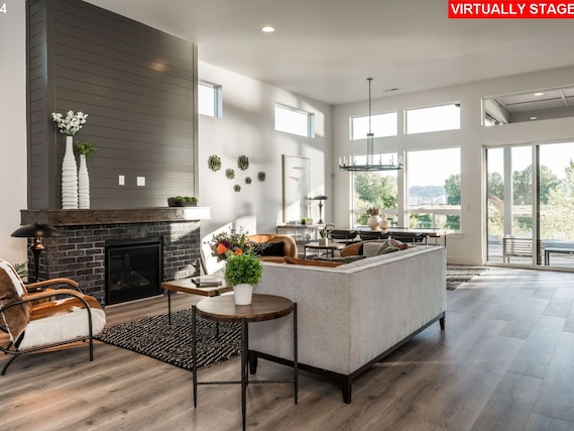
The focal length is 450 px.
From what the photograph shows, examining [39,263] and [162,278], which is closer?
[39,263]

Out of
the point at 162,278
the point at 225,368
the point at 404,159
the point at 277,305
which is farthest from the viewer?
the point at 404,159

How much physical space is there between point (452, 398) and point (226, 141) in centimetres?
558

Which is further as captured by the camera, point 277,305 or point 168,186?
point 168,186

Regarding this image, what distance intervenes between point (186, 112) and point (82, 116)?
1656 millimetres

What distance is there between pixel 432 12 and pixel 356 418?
4685 mm

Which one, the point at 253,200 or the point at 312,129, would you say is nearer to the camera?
the point at 253,200

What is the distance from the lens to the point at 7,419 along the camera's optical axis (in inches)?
101

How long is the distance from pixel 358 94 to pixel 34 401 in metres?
8.16

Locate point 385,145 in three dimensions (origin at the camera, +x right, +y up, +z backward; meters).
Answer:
(2.15, 1.51, -9.77)

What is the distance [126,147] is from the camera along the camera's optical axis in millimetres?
5586

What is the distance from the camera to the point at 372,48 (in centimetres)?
659

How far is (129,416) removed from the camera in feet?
8.51

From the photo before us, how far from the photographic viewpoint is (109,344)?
12.9ft

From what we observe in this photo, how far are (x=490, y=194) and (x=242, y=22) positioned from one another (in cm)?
579

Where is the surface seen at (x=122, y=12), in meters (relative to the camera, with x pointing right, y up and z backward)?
(-1.96, 2.42, -5.34)

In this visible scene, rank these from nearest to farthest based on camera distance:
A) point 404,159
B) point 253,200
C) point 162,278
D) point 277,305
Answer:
point 277,305
point 162,278
point 253,200
point 404,159

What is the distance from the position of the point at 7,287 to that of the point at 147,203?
268 centimetres

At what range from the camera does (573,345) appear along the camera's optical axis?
3801mm

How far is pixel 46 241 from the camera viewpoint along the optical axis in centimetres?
476

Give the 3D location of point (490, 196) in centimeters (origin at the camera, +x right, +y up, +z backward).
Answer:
(392, 37, -867)

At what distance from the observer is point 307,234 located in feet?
29.1

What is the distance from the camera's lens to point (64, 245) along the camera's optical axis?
485cm
